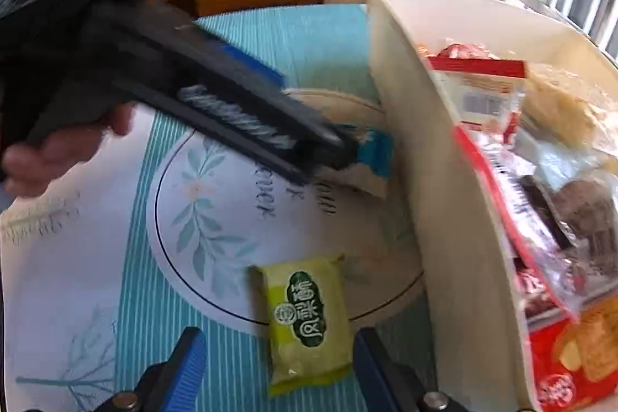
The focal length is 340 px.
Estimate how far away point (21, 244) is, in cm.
21.6
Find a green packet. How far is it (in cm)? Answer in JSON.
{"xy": [310, 330], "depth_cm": 15.7}
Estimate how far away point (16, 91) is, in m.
0.078
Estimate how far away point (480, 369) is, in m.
0.098
